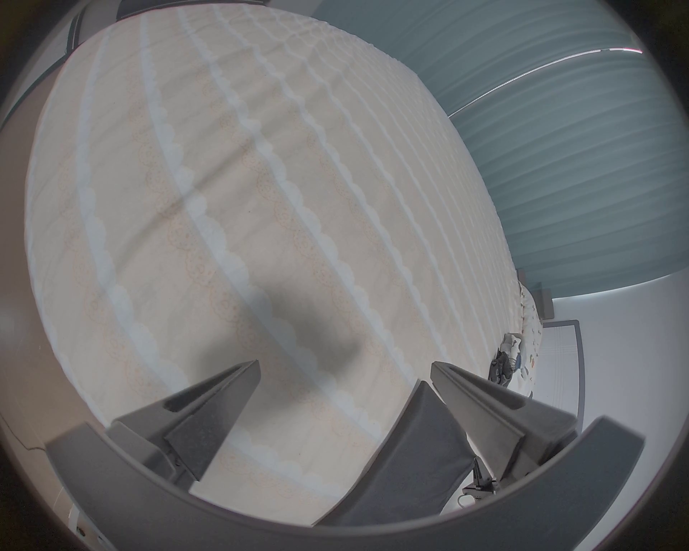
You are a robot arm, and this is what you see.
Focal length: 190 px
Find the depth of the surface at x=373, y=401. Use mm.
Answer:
165mm.
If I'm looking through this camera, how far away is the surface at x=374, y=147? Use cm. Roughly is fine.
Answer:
24cm.
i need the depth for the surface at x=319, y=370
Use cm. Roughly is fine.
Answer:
14cm.
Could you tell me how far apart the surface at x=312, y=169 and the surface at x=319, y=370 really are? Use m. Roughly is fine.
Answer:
0.18m.
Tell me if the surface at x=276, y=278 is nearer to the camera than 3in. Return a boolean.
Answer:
False
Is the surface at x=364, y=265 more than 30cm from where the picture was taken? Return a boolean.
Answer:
False
